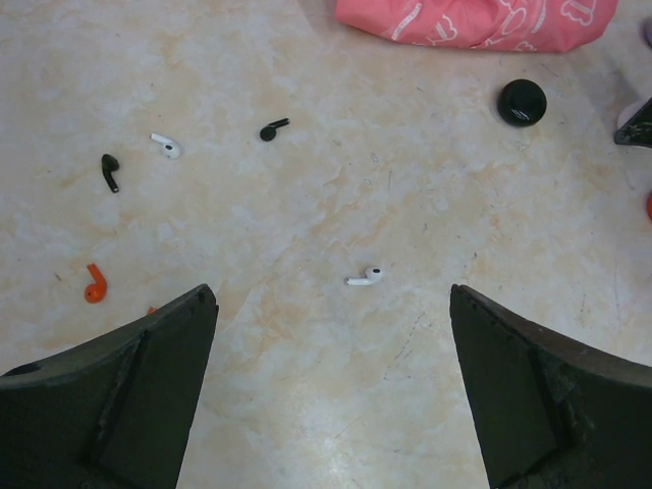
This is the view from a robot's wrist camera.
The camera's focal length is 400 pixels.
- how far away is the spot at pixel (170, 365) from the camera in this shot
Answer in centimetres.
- approx. 10.7 cm
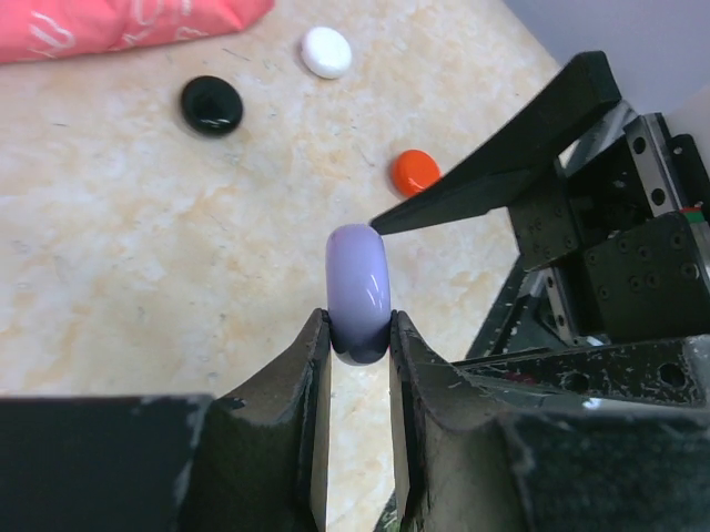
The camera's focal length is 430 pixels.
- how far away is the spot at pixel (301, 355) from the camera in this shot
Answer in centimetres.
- approx. 10.3 cm
